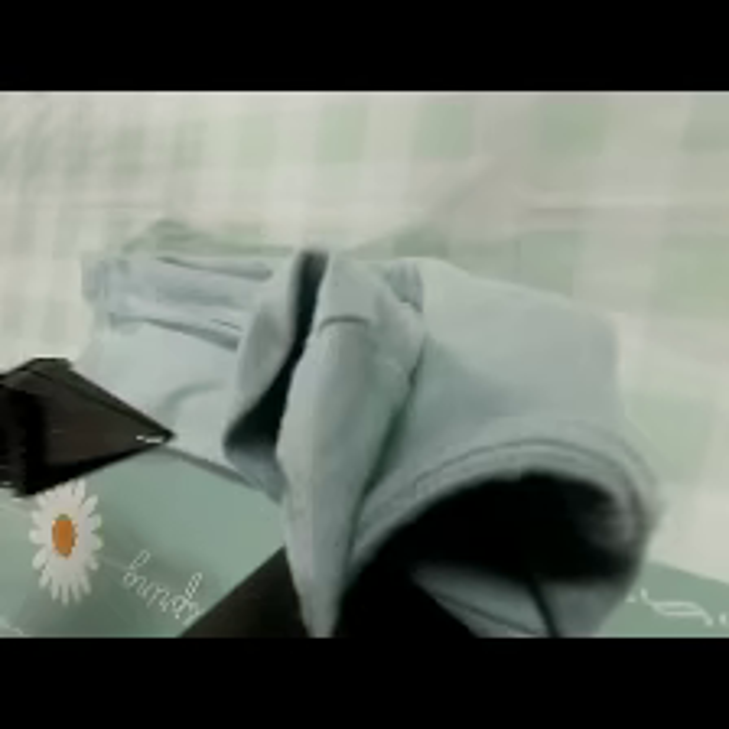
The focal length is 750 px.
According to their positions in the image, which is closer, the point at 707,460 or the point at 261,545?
the point at 707,460

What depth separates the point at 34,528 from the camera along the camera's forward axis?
2.296 ft

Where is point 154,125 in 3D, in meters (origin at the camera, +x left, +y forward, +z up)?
(0.131, 0.606, 0.228)

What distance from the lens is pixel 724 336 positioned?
33.5 cm

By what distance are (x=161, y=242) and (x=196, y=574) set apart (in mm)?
262

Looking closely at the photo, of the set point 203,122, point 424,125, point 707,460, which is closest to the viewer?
point 707,460

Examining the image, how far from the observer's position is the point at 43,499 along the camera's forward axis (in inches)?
27.24

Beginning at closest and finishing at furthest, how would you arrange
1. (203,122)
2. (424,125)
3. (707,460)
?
(707,460)
(424,125)
(203,122)

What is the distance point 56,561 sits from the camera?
2.215 ft

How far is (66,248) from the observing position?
68.2cm

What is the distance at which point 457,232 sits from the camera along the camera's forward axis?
423 millimetres

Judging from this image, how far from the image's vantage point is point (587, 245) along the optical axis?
0.376 meters

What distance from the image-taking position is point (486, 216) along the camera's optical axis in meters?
0.412

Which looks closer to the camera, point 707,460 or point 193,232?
point 707,460

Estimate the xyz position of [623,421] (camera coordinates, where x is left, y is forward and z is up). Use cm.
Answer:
(-14.8, 36.1, -0.8)

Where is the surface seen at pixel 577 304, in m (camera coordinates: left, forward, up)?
(-0.132, 0.378, 0.051)

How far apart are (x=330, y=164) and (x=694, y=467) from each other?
0.286 metres

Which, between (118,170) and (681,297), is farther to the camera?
(118,170)

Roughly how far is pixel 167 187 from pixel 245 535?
0.282 metres

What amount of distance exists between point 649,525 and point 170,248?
1.317 ft

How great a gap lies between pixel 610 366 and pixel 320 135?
24.8 centimetres

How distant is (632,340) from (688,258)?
43 mm

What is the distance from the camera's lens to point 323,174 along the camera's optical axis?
1.601ft
